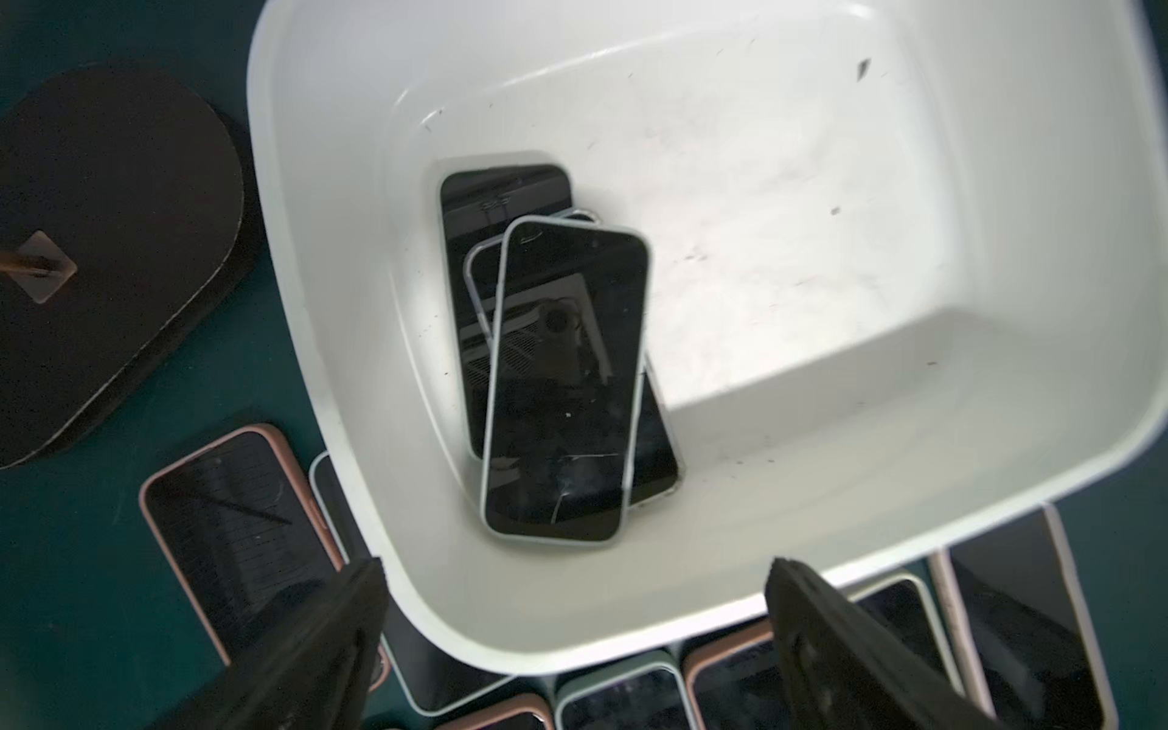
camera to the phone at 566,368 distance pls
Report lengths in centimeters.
The camera is 18.9 cm from the phone at 566,368.
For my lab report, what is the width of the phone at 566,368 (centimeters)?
Probably around 7.1 cm.
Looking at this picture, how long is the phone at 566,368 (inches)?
Looks like 5.6 in.
